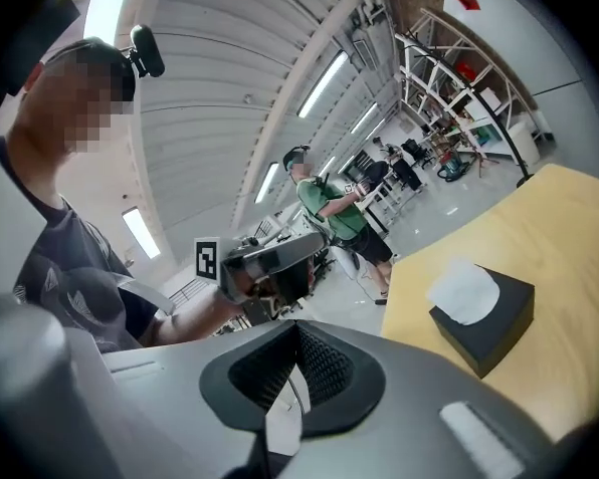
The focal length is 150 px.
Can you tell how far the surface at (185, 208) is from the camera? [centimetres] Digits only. 228.6
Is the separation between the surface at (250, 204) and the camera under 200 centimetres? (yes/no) No.
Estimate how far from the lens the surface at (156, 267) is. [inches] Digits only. 101.2
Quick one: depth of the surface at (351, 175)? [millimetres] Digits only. 4669
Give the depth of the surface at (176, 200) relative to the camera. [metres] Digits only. 1.994
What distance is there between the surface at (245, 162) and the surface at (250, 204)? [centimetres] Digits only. 153.3
